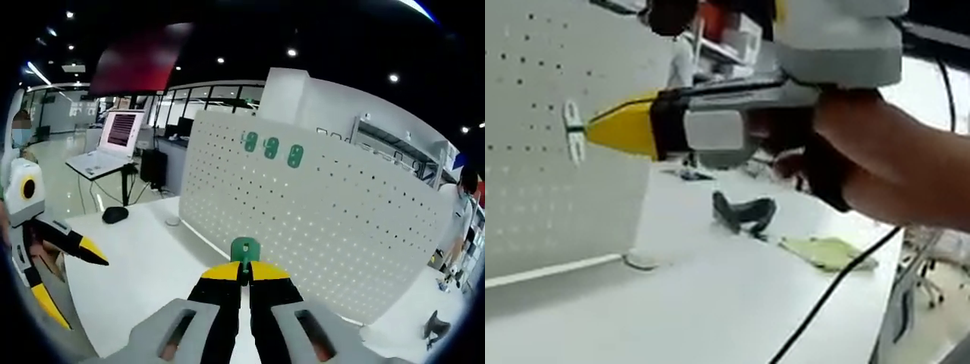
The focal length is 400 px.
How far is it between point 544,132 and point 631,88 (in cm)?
16.1

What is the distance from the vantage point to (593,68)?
1.594 feet

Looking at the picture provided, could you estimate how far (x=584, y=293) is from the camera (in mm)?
485

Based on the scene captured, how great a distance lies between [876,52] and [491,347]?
1.289 ft

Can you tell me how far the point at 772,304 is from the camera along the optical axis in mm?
617

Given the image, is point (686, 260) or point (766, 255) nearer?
point (686, 260)

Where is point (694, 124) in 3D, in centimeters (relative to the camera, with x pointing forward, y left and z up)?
(20.1, 1.6, 2.9)

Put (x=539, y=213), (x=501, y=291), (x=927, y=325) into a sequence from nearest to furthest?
1. (x=501, y=291)
2. (x=539, y=213)
3. (x=927, y=325)

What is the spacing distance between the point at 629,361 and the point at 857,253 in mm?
778

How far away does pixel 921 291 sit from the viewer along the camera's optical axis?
3.584 meters

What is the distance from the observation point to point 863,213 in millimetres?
237

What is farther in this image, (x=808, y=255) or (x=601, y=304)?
(x=808, y=255)

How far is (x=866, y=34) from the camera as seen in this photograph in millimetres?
184

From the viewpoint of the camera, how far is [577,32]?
44.6 cm

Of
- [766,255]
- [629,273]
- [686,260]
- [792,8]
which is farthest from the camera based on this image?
[766,255]

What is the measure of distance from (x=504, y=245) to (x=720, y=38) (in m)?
4.969

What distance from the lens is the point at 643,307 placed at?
1.614 feet

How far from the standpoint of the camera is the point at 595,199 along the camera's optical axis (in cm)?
55.4

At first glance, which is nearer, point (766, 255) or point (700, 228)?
point (766, 255)

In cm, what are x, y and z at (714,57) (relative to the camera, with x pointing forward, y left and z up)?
(469.9, 9.2, 148.3)

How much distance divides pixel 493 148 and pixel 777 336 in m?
0.431

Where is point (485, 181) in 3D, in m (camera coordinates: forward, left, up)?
(0.384, 0.264, 0.003)

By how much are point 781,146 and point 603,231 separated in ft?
1.442
